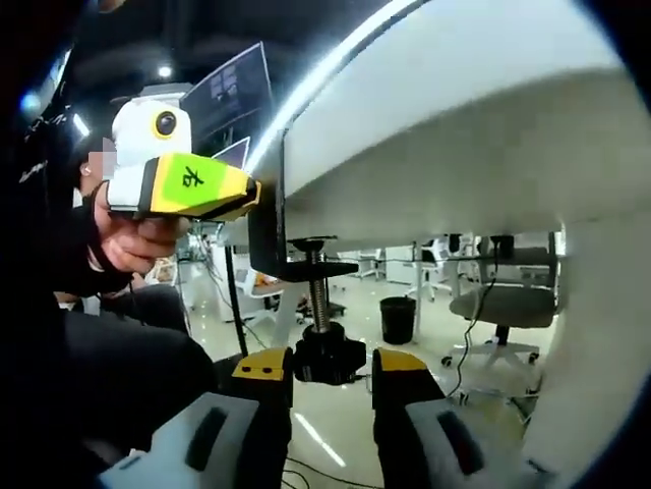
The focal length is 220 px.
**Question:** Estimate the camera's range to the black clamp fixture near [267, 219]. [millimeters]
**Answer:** ~79 mm.

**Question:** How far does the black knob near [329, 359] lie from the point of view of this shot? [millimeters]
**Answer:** ~86 mm.

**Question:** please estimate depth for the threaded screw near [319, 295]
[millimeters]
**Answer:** ~98 mm.

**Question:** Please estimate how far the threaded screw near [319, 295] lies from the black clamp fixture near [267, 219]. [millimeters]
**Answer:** ~43 mm.

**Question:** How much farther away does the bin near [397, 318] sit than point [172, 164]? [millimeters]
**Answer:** ~1251 mm.

